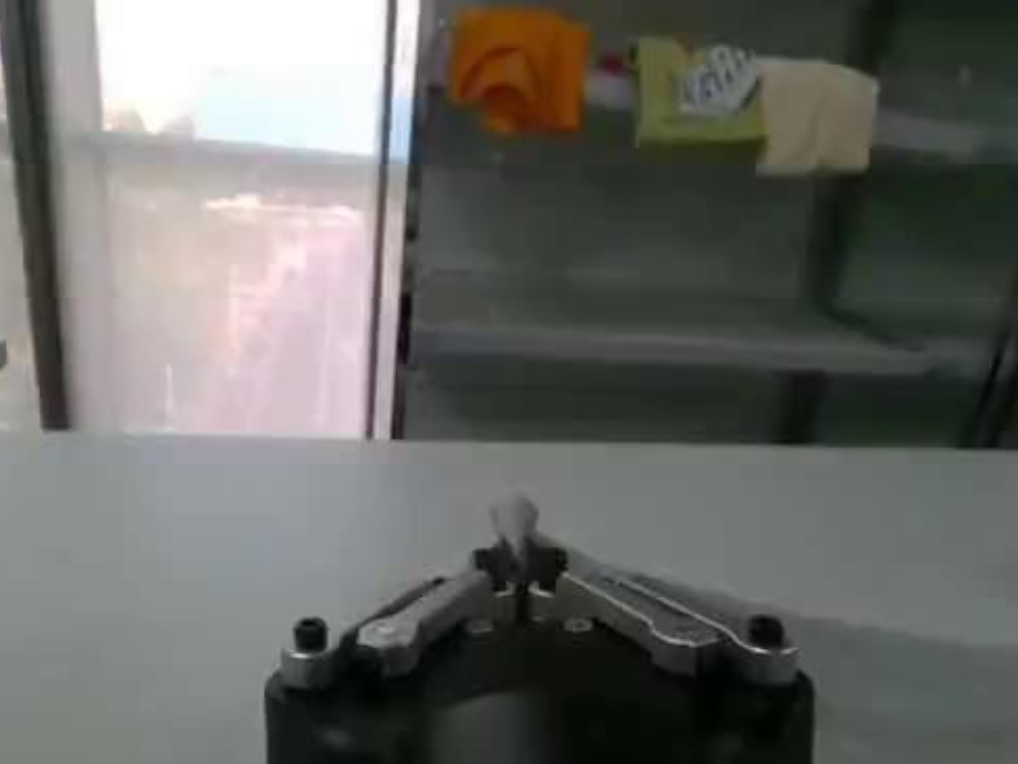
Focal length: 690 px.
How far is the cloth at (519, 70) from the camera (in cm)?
92.9
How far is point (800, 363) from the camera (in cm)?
111.5
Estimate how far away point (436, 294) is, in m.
1.18
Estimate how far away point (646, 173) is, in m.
1.35
